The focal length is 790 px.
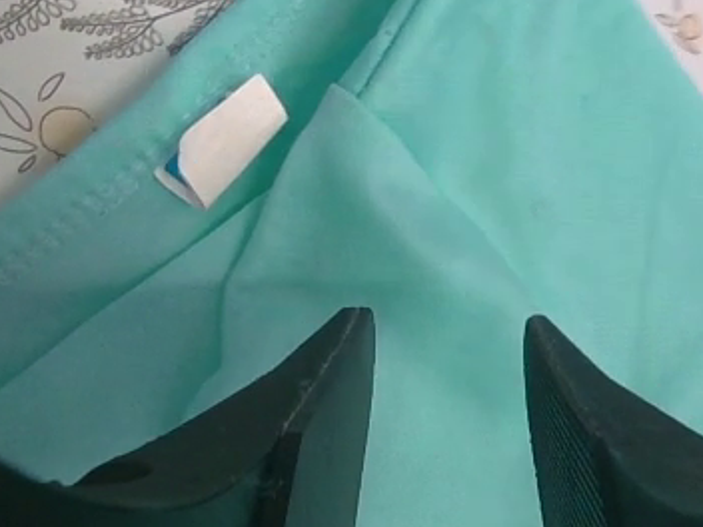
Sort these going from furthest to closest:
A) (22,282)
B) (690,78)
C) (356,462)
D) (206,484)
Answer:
(690,78), (22,282), (356,462), (206,484)

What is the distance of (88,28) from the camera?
16.4 centimetres

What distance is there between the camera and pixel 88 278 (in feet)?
0.554

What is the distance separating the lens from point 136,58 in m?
0.168

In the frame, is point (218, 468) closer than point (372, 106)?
Yes

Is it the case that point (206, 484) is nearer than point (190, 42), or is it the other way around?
point (206, 484)

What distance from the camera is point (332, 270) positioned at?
0.592 ft

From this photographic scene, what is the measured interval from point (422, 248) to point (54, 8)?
0.091 meters

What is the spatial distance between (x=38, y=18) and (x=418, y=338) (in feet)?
0.348

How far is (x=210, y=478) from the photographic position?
7.5cm

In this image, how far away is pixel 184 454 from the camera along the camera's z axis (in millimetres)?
84

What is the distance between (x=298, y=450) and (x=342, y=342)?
1.53 inches

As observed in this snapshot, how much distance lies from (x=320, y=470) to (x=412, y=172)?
0.095 meters

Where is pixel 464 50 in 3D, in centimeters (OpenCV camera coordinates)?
(2.8, -5.3, 19.1)

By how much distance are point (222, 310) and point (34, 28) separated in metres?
0.068

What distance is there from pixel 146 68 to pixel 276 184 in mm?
36

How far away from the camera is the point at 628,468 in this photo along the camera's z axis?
7.4 cm

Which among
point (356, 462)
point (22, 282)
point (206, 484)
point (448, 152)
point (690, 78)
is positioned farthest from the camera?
point (690, 78)

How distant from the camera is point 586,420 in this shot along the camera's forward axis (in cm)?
8.9

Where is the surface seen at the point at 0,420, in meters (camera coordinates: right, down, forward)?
(-0.068, 0.030, 0.163)

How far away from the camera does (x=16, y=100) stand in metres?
0.161

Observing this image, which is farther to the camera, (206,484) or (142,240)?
(142,240)

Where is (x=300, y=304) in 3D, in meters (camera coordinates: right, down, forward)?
(-0.011, 0.009, 0.180)
